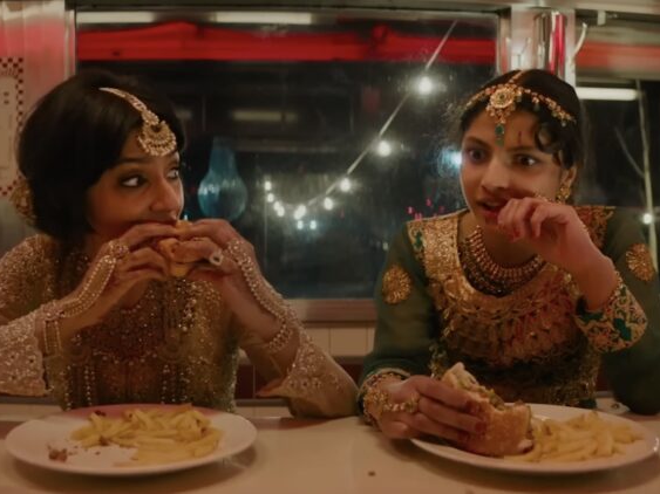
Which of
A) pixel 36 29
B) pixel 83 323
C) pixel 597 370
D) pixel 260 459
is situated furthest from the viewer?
pixel 36 29

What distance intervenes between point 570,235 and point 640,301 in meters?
0.35

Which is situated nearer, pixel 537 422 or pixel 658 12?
pixel 537 422

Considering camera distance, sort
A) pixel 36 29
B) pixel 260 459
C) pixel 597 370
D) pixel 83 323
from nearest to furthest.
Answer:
pixel 260 459 → pixel 83 323 → pixel 597 370 → pixel 36 29

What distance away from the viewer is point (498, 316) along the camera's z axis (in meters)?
1.67

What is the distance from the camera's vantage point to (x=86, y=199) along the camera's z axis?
167cm

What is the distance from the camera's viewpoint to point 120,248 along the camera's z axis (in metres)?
1.48

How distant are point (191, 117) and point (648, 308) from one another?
2.15 m

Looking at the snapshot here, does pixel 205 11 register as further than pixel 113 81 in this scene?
Yes

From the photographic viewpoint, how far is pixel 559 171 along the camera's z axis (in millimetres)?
1645

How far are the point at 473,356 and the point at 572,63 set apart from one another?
1.92 metres

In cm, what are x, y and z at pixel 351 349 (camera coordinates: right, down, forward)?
(9, 43, 317)

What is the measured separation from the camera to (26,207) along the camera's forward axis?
5.86 feet

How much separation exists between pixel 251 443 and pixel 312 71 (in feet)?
7.73

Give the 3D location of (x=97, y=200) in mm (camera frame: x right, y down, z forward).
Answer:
(-511, -102, 1647)

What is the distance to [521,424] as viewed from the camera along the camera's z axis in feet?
3.74

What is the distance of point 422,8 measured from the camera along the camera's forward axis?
3.18 meters

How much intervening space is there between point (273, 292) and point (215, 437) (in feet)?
1.40

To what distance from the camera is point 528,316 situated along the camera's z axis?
1659 mm

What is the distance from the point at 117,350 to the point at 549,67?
2176 mm

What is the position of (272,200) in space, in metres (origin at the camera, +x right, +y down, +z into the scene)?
(-0.25, -0.20, 3.25)

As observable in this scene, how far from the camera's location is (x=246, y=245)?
61.0 inches
